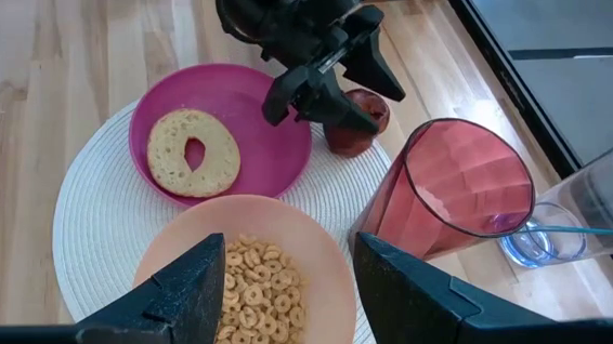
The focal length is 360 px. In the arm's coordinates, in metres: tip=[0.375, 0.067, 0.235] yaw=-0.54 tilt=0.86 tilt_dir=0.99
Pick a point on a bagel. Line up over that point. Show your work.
Bagel: pixel (192, 153)
Going straight down, the gripper lands at: (264, 339)
Offset right in the image ≈ -0.078 m
Offset up in the image ≈ 0.185 m
Image right, in the arm's axes = (cos(yaw), sin(yaw)) = (cos(-0.54), sin(-0.54)) = (0.858, -0.514)
Image up, in the arm's axes = (-sin(yaw), cos(yaw)) = (0.514, 0.858)
Move = offset right × image right + offset up × image up = -0.078 × (0.858, -0.514) + 0.185 × (0.514, 0.858) = (0.028, 0.199) m
Target = tip + move = (0.375, 0.067) + (0.028, 0.199) = (0.403, 0.266) m
Distance to move = √(0.028² + 0.199²) = 0.201 m
Lined up before moving (within 0.02 m)? 0.201 ≥ 0.02, so no
